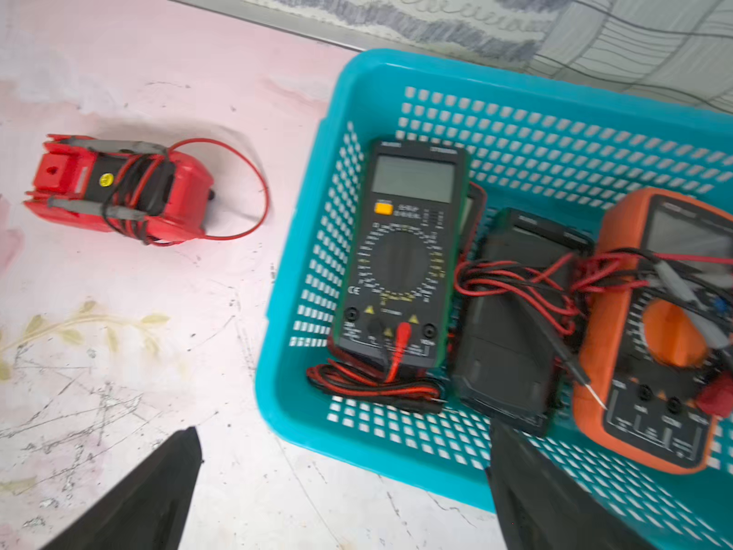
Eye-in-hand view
Is the basket near (x=279, y=404) more distant from the camera than 0.28 meters?
A: Yes
B: No
Answer: B: No
Who's closer to the camera, the surface at (x=45, y=398) or the black multimeter near (x=512, y=333)?
A: the black multimeter near (x=512, y=333)
B: the surface at (x=45, y=398)
Answer: A: the black multimeter near (x=512, y=333)
Out of the surface at (x=315, y=58) and the red multimeter near (x=117, y=190), which is closer in?
A: the surface at (x=315, y=58)
B: the red multimeter near (x=117, y=190)
Answer: B: the red multimeter near (x=117, y=190)
From this vantage point, how far off is the surface at (x=684, y=350)?
A: 0.91 meters
B: 0.22 meters
C: 0.45 meters
D: 0.11 meters
Answer: B: 0.22 meters
What's the difference between how far the surface at (x=22, y=232) is and how far the green-edged multimeter near (x=402, y=257) is from the camera?
A: 0.06 meters
B: 0.03 meters
C: 0.01 meters
Answer: A: 0.06 meters
I'd like the distance from the camera to the surface at (x=612, y=349).
A: 0.22 meters
B: 0.14 meters
Answer: A: 0.22 meters
Range to the surface at (x=577, y=258)?
A: 0.36 meters
B: 0.25 meters
Answer: B: 0.25 meters
